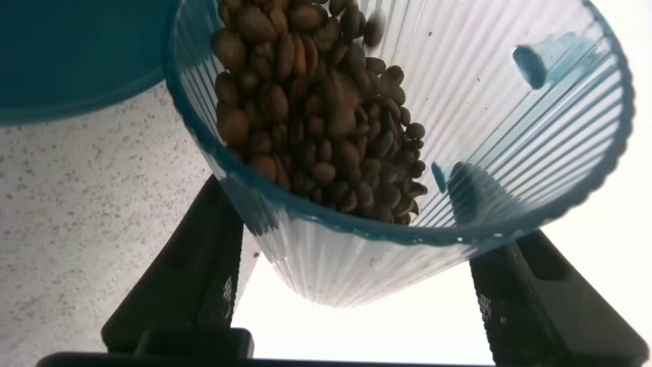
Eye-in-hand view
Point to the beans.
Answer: (316, 112)
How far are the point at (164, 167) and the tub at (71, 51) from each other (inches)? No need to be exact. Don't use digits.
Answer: seven inches
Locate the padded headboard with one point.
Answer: padded headboard not found
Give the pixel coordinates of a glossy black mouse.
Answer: not found
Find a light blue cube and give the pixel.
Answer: no light blue cube in this image
